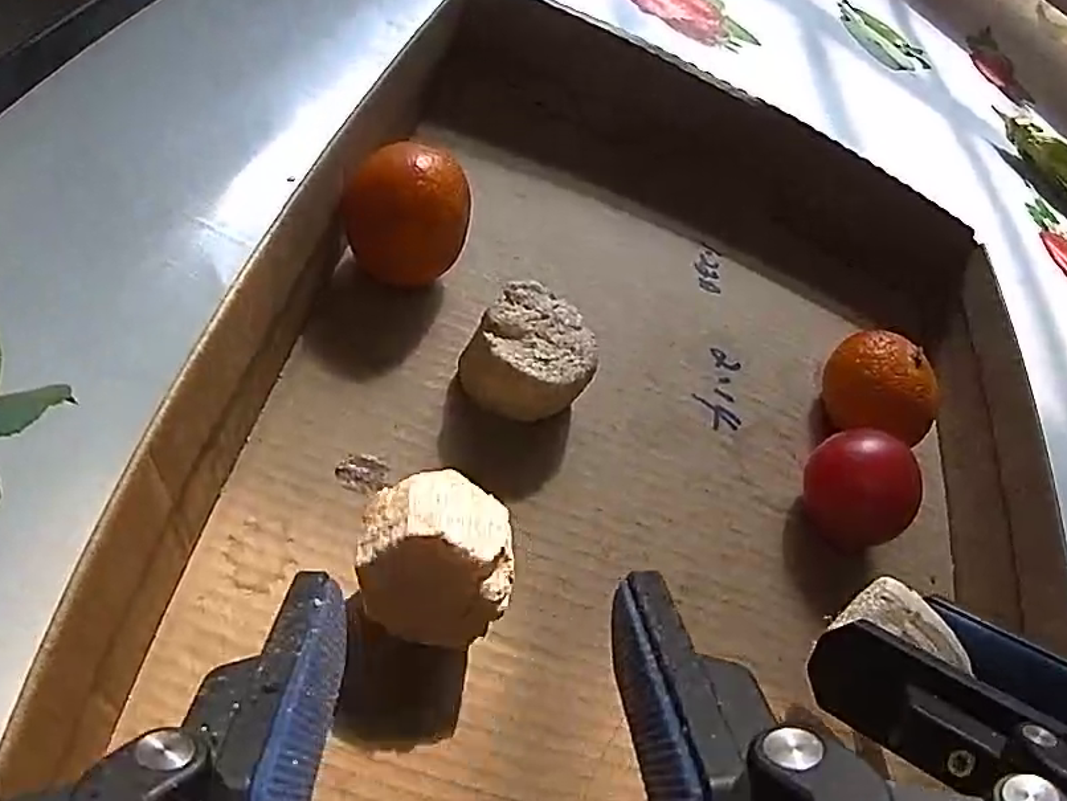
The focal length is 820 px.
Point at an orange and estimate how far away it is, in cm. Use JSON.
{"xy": [405, 201], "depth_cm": 17.4}
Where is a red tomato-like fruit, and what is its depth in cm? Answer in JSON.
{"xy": [862, 489], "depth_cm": 17.5}
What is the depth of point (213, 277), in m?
0.18
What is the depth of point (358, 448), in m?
0.17
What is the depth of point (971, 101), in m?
0.46
